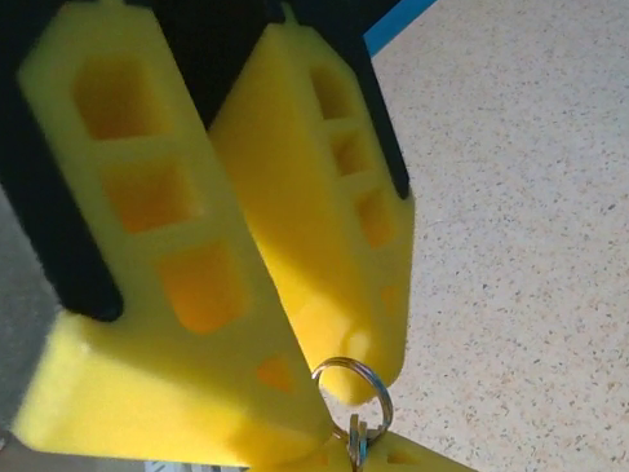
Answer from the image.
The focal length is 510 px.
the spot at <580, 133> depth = 39.7 centimetres
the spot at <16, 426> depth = 6.1 centimetres
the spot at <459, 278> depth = 39.3 centimetres
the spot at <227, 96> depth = 9.3 centimetres
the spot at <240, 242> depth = 6.5 centimetres
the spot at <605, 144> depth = 37.8 centimetres
